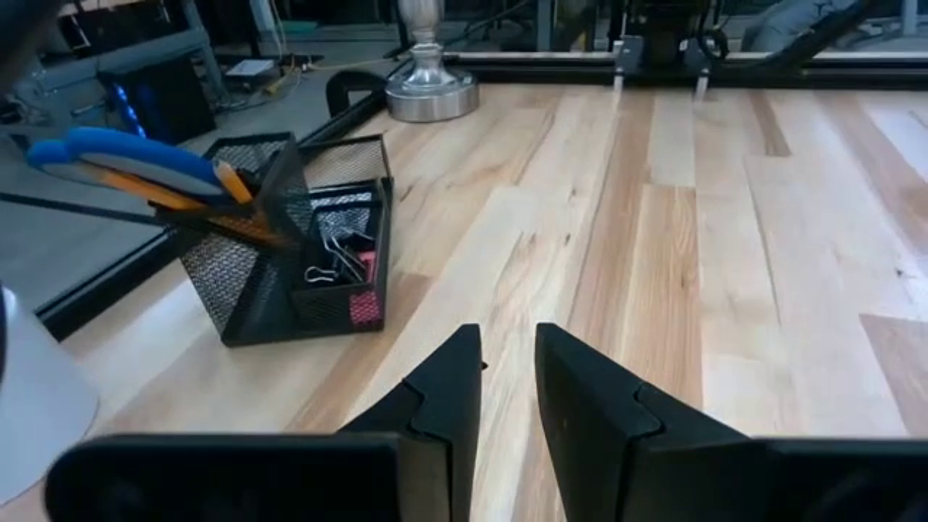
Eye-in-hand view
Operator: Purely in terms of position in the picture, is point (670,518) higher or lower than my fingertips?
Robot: lower
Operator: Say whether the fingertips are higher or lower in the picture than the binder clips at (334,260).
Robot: lower
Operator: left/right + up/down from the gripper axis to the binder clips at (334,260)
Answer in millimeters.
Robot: left: 107 millimeters, down: 57 millimeters
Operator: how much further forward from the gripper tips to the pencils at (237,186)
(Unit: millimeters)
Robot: 125 millimeters
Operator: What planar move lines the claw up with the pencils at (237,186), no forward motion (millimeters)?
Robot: left: 120 millimeters, up: 15 millimeters
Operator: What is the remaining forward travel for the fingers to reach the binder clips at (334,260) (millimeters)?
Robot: 223 millimeters
